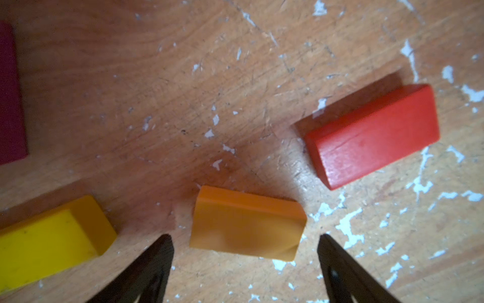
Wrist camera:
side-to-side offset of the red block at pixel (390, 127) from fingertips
About 0.072 m right.
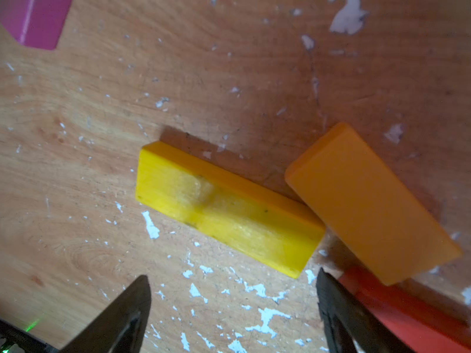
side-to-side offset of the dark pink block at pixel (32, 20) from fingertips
About 0.093 m left.
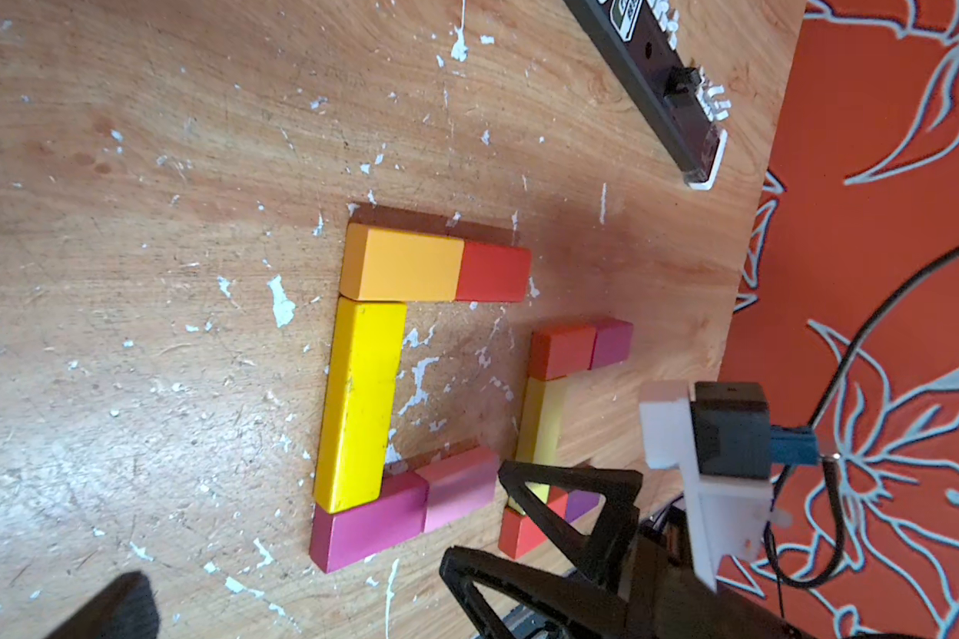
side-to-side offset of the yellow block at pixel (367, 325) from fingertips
About 0.015 m left.
